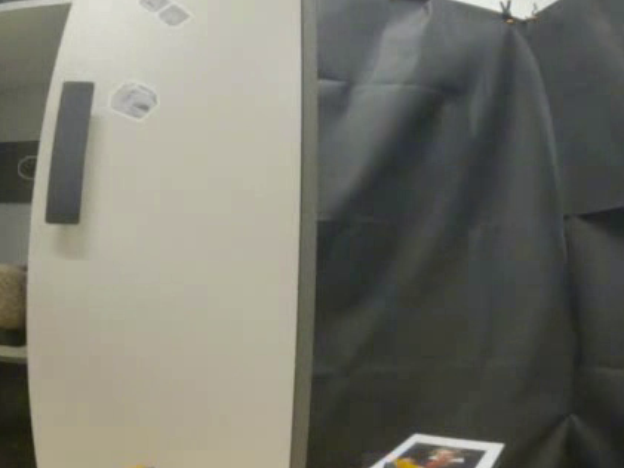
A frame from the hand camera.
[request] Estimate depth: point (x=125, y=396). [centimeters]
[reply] 36.6 cm or so.
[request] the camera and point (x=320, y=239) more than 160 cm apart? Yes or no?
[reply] no
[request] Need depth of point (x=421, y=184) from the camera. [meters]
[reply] Roughly 1.090 m.
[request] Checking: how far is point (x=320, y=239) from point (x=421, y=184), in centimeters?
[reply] Just about 28.5 cm.
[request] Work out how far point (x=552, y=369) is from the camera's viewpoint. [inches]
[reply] Maybe 41.6 in.
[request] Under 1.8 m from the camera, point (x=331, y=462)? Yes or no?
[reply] yes
